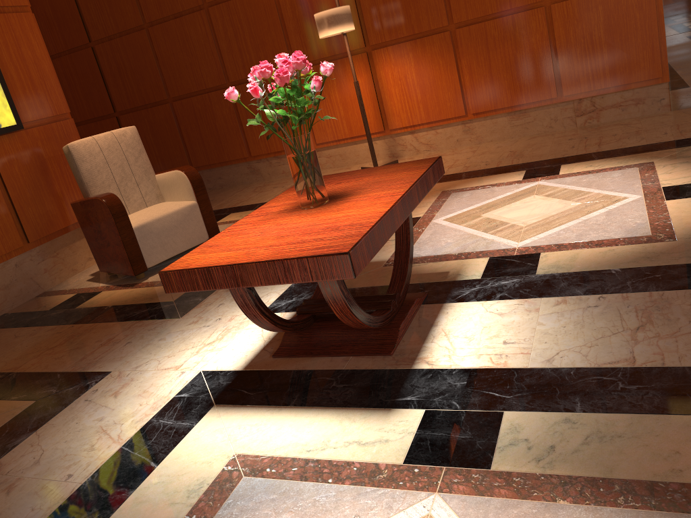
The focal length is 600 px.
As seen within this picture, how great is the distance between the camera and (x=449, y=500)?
4.76ft

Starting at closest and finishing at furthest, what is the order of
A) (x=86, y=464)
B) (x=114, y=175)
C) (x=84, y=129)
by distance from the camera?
(x=86, y=464) < (x=114, y=175) < (x=84, y=129)

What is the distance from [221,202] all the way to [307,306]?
3.66 metres

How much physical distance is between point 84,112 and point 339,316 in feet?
20.2

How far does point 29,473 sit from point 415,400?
1339mm

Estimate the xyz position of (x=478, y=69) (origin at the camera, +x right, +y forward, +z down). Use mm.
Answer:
(1171, 5279, -1466)

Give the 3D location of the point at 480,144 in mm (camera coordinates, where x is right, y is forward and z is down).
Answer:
(1247, 5541, -845)

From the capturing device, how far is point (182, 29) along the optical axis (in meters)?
6.23

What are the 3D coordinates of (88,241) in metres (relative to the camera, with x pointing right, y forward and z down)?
(-1.82, 4.22, 0.05)

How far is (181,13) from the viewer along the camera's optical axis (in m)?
6.19

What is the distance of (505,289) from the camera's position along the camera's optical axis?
2.48 metres

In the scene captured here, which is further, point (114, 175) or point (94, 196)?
point (114, 175)

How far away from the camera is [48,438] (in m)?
2.24

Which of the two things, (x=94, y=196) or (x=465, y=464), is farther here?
(x=94, y=196)

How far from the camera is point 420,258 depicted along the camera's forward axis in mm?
3076

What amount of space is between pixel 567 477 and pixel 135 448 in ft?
4.53

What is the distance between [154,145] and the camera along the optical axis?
6905 mm

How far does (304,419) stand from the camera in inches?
76.3

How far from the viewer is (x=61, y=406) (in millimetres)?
2471

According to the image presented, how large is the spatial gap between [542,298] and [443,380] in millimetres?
626

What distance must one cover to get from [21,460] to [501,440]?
168cm

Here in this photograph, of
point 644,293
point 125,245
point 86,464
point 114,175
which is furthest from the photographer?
point 114,175
